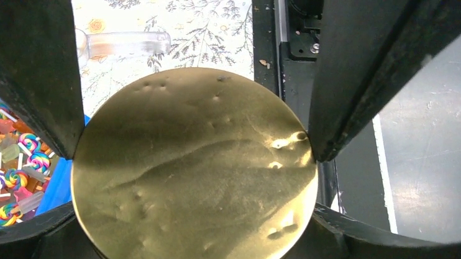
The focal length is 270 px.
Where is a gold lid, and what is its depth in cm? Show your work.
Pixel: (194, 183)
Edge pixels: (71, 182), (316, 182)
Size in pixels = 316 - 71 = 245 px
Real size ~ 7.8 cm
Depth = focal length * real size / size in pixels = 270 * 7.8 / 245 = 8.6 cm
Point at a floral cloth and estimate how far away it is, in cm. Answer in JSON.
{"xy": [207, 25], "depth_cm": 41.2}
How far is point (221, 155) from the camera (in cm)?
8.8
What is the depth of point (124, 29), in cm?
40.9
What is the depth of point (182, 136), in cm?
9.2
